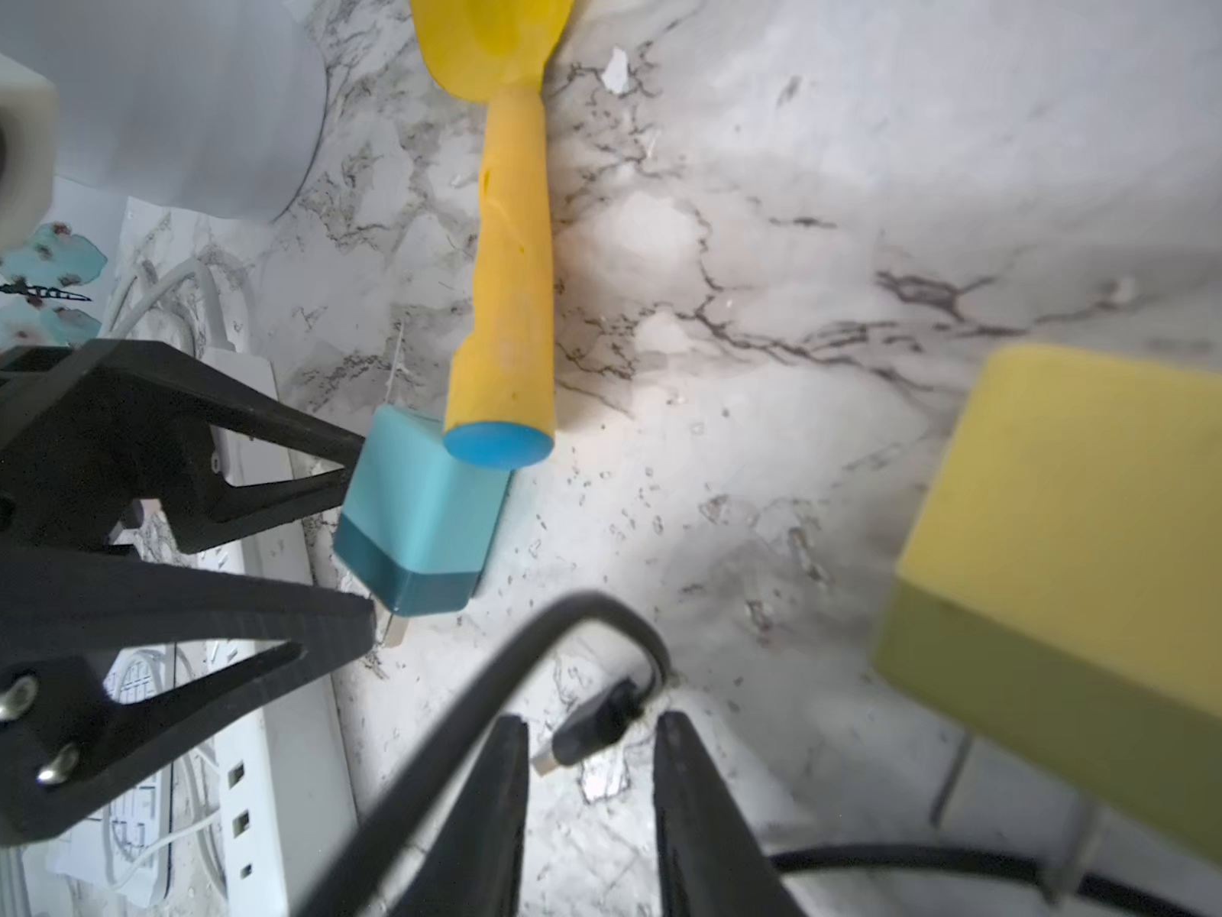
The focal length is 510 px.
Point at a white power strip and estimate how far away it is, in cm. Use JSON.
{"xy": [290, 819], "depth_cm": 15.9}
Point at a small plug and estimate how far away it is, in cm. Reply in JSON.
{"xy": [600, 720], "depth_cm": 11.7}
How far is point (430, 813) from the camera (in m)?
0.132
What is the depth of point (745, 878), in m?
0.061
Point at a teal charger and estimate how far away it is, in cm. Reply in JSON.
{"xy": [422, 504], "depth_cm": 13.0}
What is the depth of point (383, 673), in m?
0.174
